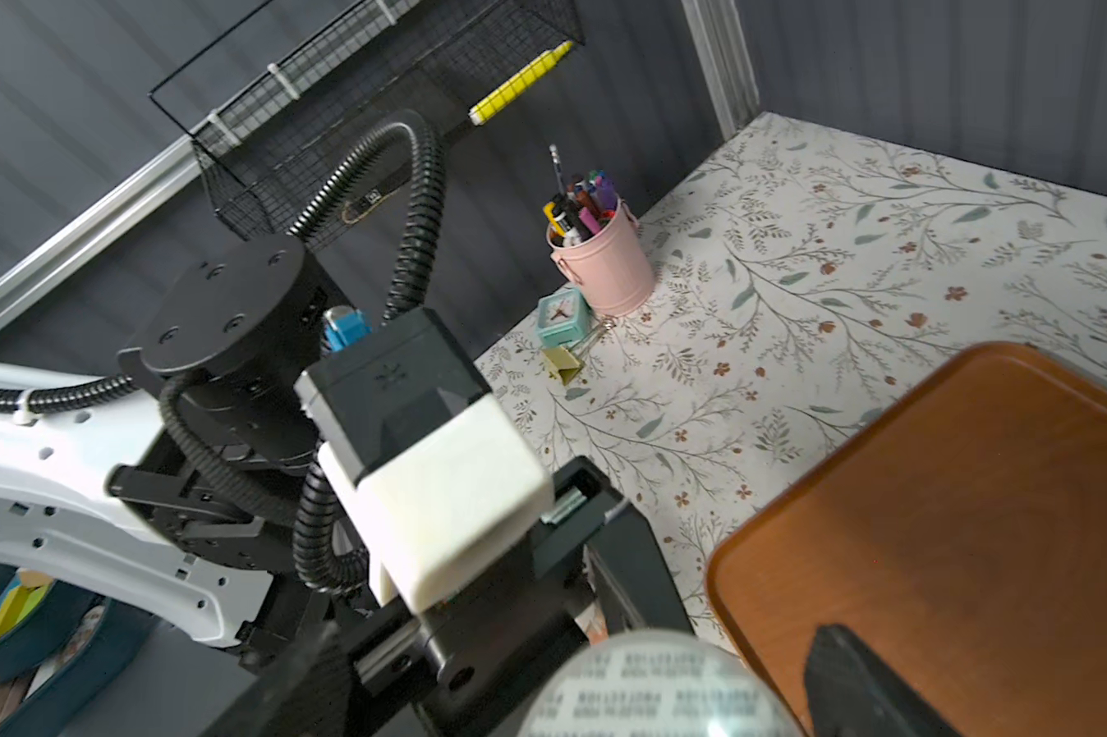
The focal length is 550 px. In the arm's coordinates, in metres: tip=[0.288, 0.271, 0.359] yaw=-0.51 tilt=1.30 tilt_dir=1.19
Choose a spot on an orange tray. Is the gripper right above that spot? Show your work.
Orange tray: pixel (1081, 576)
Spot straight below the gripper: (603, 671)
Gap right in the picture ≈ 0.177 m
Gap up in the picture ≈ 0.117 m
Picture right, in the arm's axes = (cos(yaw), sin(yaw)) = (cos(-0.51), sin(-0.51)) = (0.873, -0.488)
Picture up, in the arm's axes = (-sin(yaw), cos(yaw)) = (0.488, 0.873)
Move = gap right × picture right + gap up × picture up = 0.177 × (0.873, -0.488) + 0.117 × (0.488, 0.873) = (0.212, 0.016) m
New position = tip + move = (0.288, 0.271) + (0.212, 0.016) = (0.500, 0.287) m
Distance to move = √(0.212² + 0.016²) = 0.213 m
Lined up (within 0.02 m)? 0.213 ≥ 0.02, so no
